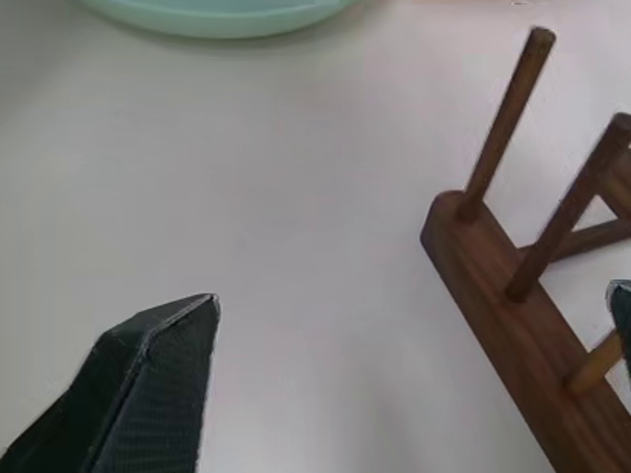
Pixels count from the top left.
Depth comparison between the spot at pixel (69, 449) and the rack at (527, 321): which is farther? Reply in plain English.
Looks like the rack at (527, 321).
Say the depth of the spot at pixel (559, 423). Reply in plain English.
17.9 cm, roughly.
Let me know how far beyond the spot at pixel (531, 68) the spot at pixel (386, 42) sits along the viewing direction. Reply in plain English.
That's about 13.0 cm.
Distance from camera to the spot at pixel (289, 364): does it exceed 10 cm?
yes
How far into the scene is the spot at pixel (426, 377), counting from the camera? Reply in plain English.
About 20.1 cm.
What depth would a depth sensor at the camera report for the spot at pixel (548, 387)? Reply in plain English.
It's about 18.4 cm away.
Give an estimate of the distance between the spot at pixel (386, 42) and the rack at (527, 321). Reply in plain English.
Around 17.4 cm, point to point.
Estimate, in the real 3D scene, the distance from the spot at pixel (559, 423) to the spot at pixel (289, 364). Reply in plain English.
That's roughly 8.7 cm.
